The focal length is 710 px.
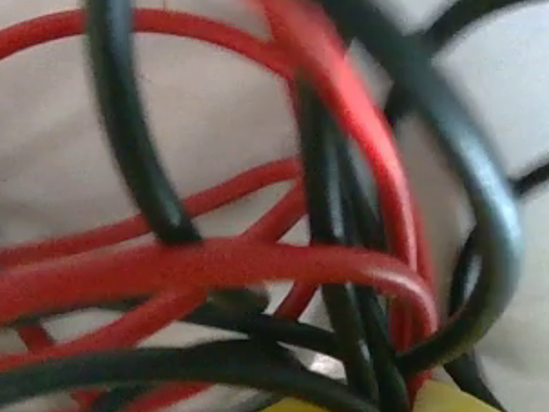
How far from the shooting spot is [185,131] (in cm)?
10.5

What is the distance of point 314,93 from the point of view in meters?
0.071

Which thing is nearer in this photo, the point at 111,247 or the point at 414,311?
the point at 414,311

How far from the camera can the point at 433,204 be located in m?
0.096

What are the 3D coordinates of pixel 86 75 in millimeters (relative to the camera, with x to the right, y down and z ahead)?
(-27, -19, 107)

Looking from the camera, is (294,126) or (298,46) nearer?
(298,46)

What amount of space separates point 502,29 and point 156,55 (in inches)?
1.88

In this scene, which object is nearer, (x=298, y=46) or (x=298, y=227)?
(x=298, y=46)

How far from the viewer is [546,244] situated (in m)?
0.094

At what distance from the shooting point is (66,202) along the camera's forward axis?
117mm

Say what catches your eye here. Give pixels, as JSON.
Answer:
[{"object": "black wire", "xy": [325, 186]}]

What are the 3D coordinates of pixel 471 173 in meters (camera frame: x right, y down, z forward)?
(0.018, -0.003, 0.064)

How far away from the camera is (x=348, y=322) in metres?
0.081

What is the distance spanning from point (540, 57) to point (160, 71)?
5.2 cm

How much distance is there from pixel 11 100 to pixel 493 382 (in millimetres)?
84

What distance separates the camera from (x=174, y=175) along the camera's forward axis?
0.109 m

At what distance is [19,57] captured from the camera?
0.359ft
